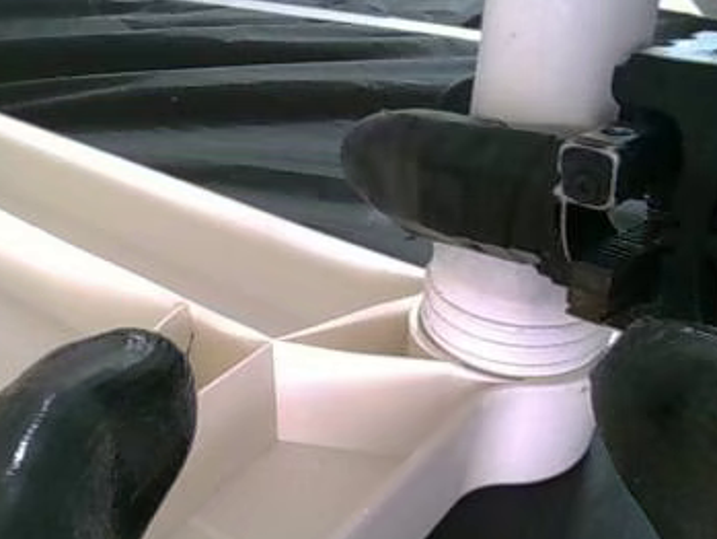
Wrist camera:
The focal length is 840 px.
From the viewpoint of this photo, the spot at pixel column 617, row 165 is 15 centimeters away.
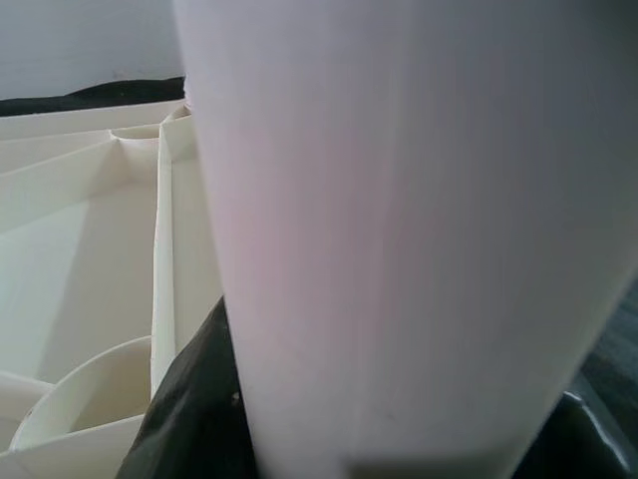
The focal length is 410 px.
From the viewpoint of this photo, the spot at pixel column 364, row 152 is 5 centimeters away.
